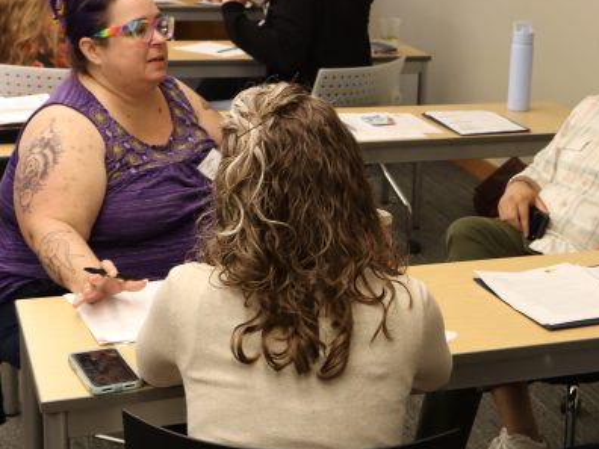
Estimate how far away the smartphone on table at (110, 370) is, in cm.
185.4
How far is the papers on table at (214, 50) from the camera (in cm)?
476.6
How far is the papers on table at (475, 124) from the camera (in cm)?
392.0
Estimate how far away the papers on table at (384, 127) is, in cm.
379.1
